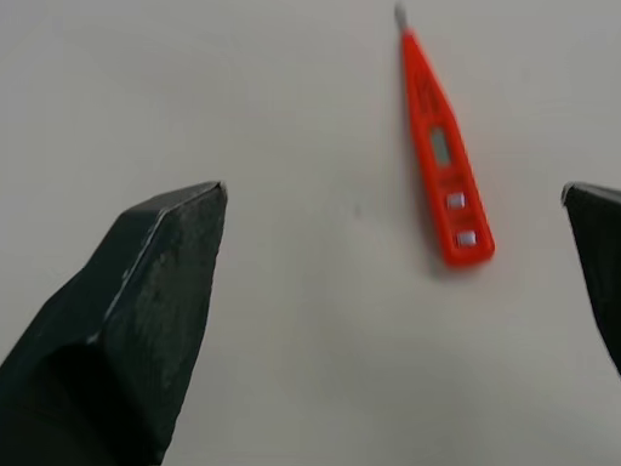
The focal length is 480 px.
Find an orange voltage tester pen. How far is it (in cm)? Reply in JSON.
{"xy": [466, 242], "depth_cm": 15.2}
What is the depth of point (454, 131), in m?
0.164
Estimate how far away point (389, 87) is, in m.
0.177
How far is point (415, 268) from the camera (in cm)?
15.4
